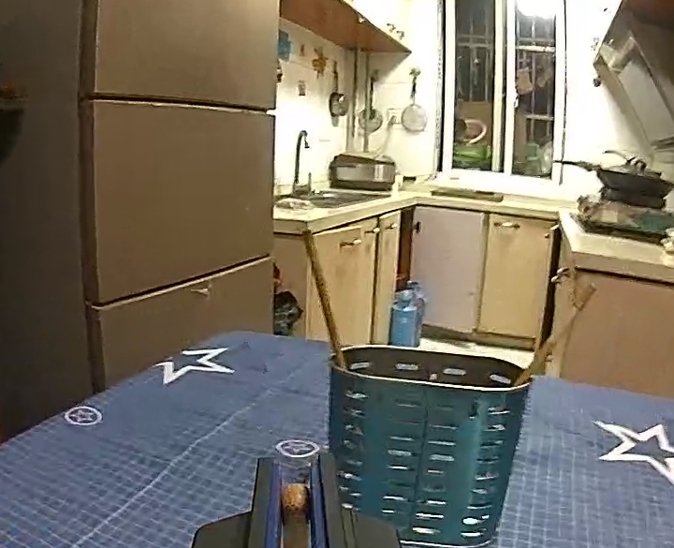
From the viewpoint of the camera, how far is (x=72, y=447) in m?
0.53

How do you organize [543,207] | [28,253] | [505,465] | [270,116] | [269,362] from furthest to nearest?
[543,207], [270,116], [28,253], [269,362], [505,465]

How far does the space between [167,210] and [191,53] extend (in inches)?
12.13

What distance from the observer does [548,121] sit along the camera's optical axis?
3.33 m

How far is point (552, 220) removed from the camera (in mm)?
2834

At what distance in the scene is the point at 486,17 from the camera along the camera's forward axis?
3302 millimetres

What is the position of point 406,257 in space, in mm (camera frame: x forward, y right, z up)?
(3129, 379, 93)

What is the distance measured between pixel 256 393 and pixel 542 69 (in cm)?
325.8

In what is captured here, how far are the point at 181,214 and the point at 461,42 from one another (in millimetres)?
2899

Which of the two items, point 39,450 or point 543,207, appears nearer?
point 39,450

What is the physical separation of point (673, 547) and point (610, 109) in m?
3.21

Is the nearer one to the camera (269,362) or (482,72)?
(269,362)

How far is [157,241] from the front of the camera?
1023mm

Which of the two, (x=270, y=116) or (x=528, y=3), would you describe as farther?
(x=528, y=3)

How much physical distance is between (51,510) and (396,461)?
29.4cm

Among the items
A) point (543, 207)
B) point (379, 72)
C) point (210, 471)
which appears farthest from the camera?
point (379, 72)

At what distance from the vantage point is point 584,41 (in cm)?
308.0

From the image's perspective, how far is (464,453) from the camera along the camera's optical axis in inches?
15.66

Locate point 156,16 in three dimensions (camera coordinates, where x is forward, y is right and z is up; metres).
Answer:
(0.923, -0.310, 0.466)

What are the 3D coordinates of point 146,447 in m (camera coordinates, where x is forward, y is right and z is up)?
(0.549, -0.194, -0.176)

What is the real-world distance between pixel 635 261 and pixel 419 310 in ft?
5.12

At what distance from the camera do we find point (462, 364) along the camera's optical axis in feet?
1.50

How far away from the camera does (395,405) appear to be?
0.40 meters
